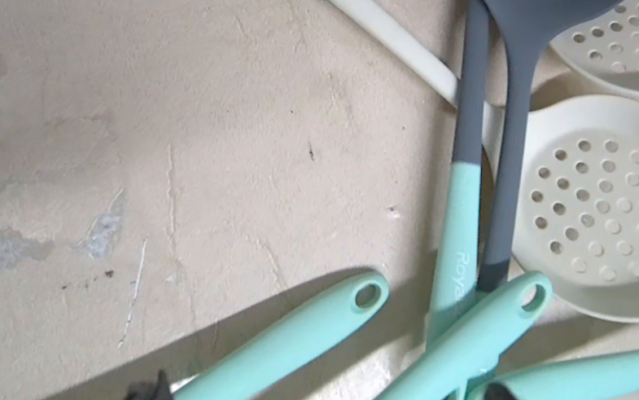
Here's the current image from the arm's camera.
camera range to pixel (29,150): 0.226 meters.
pixel (470,231) camera depth: 0.259 meters.
nearer item, pixel (525,156) vs pixel (97,121): Pixel (97,121).
depth reading for pixel (280,236): 0.255 meters.
dist pixel (280,236) to pixel (97,121): 0.092 meters.
pixel (75,100) distance from lens: 0.229 meters.
pixel (225,82) camera depth: 0.246 meters.
